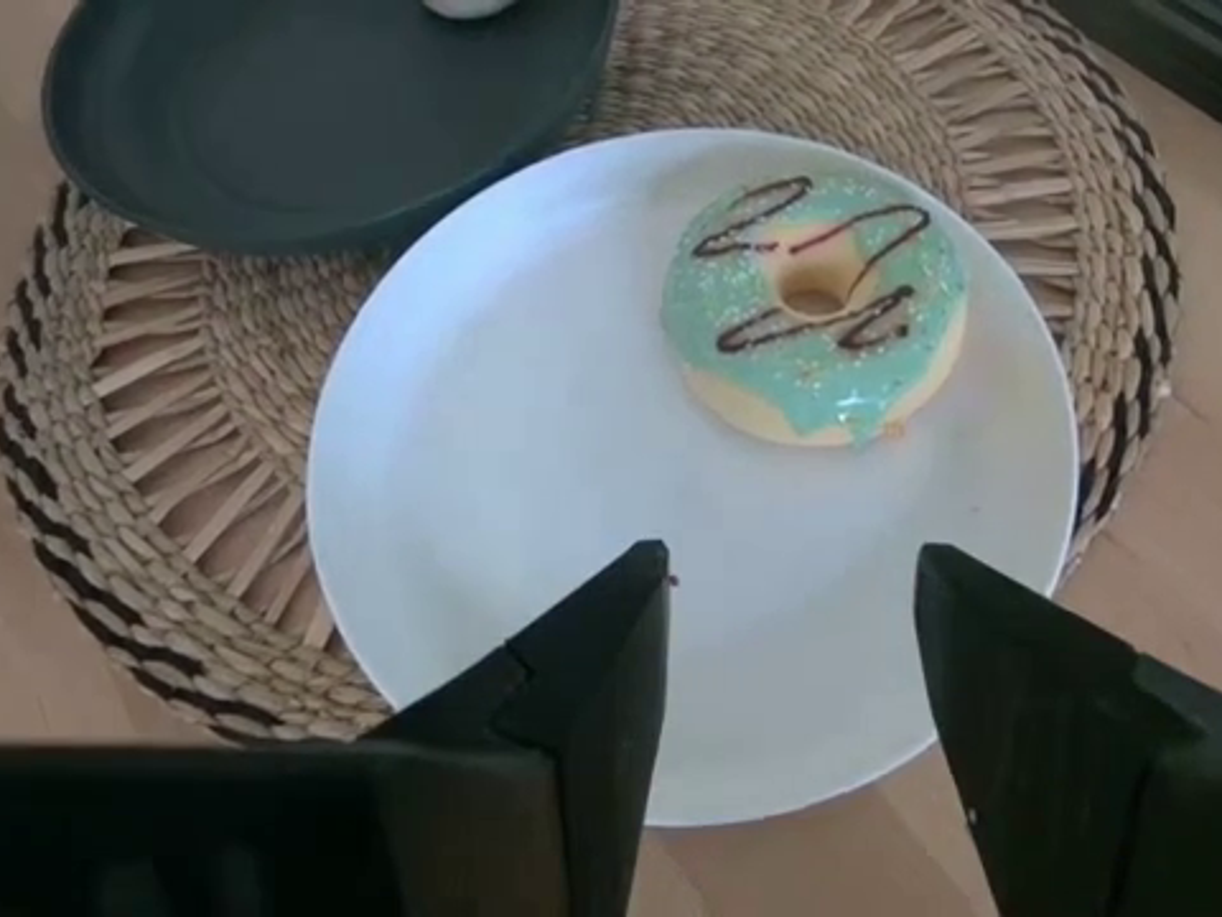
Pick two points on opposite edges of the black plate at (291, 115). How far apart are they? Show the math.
Actual size ≈ 16.8 cm
Edge pixels: (47, 127), (568, 127)
Size in pixels = 568 − 47 = 521 px
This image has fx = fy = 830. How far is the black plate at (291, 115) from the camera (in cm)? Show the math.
Depth = focal length × actual size ÷ size in pixels = 830 × 16.8 ÷ 521 = 26.8 cm
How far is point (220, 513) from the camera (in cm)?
23.5
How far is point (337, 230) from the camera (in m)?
0.236
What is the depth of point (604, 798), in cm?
7.1
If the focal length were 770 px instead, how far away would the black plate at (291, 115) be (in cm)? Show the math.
Depth = focal length × actual size ÷ size in pixels = 770 × 16.8 ÷ 521 = 24.8 cm
